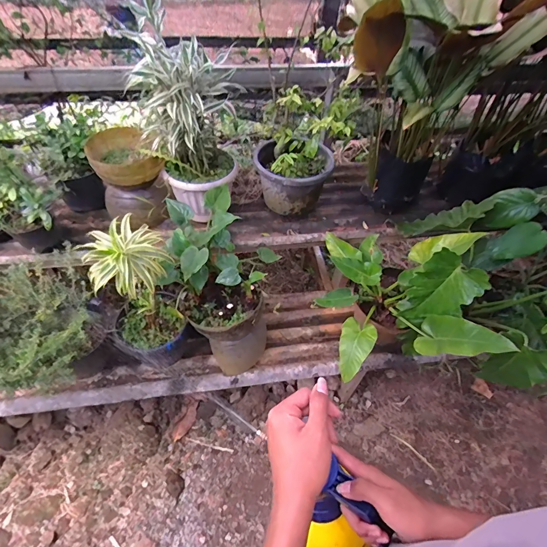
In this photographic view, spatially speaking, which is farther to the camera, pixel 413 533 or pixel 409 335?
pixel 409 335

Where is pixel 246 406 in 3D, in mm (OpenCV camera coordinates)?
(-113, 565, 1449)

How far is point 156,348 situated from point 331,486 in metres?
0.780

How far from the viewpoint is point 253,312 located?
1.032 meters

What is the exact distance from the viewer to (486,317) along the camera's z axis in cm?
115.1

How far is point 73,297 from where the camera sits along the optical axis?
3.078 feet

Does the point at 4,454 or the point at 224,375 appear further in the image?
the point at 4,454

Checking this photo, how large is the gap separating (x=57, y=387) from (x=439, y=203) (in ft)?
5.008

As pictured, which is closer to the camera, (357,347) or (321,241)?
(357,347)

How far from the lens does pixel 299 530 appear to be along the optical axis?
29.2 centimetres

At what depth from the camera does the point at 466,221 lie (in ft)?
3.457

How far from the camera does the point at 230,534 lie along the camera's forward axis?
1201 mm

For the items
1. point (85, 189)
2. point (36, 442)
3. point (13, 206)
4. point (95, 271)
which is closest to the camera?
point (95, 271)

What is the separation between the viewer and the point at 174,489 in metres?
1.279

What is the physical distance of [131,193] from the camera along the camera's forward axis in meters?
1.158

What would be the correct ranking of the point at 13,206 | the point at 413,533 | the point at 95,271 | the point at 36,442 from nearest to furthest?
the point at 413,533
the point at 95,271
the point at 13,206
the point at 36,442

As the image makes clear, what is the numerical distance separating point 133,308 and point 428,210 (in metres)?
1.133

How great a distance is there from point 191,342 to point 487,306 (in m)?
1.043

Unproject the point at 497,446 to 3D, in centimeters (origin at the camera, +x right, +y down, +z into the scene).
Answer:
(92.4, 71.4, 140.9)

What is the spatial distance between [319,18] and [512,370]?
166.3 centimetres

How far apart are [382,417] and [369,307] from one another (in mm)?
594

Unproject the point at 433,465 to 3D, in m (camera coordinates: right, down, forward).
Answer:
(0.636, 0.764, 1.358)

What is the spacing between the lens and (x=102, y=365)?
1197 mm
